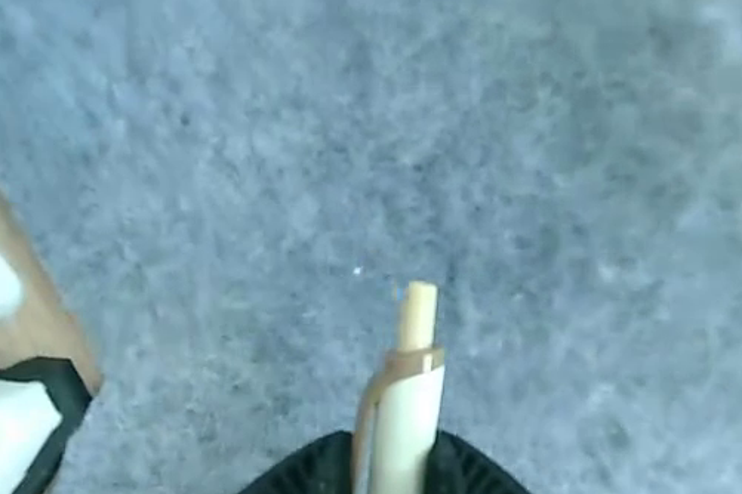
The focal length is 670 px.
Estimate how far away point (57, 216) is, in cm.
13.9
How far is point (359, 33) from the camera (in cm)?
13.2
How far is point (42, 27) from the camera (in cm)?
13.1
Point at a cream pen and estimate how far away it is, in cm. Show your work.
Location: (402, 414)
Endpoints: (351, 475), (423, 485)
Span in the image = √((423 − 351)² + (485 − 475)²) = 73 px
True span ≈ 1.4 cm
Distance = focal length × true span ÷ span in the image = 670 × 1.4 ÷ 73 = 12.8 cm
